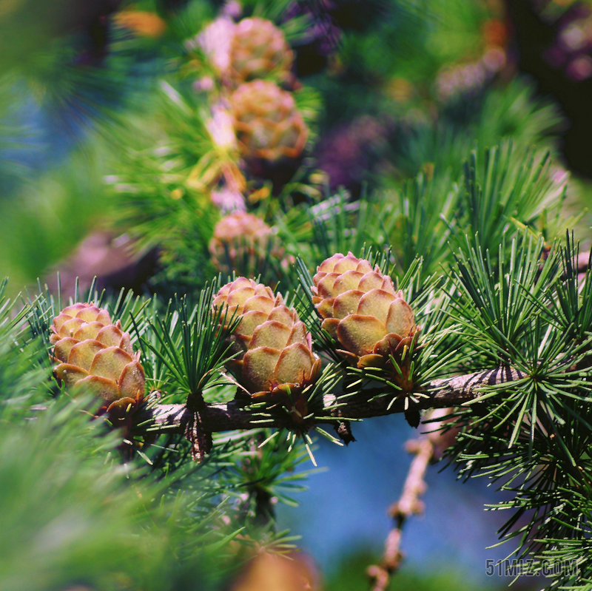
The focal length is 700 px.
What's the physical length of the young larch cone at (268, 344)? approx. 1 in
